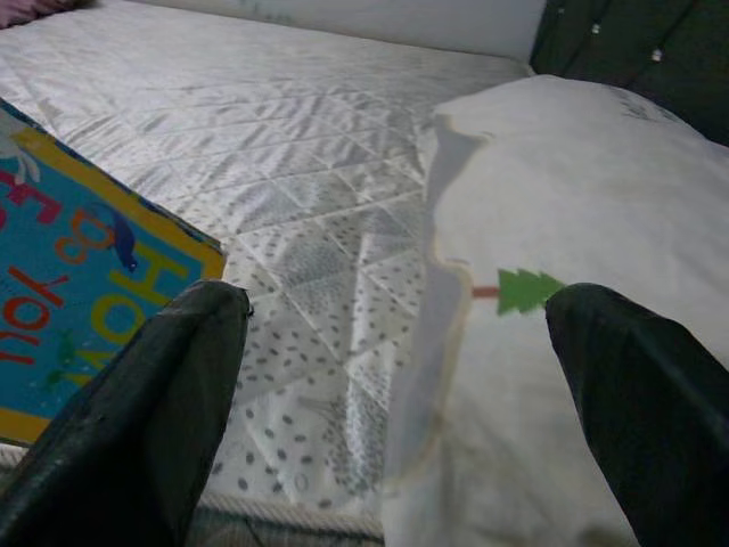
- the point at (x=66, y=347) z-depth: 0.256 meters
- the point at (x=270, y=146) depth: 0.700 meters
- measured depth of the point at (x=336, y=433): 0.338 meters
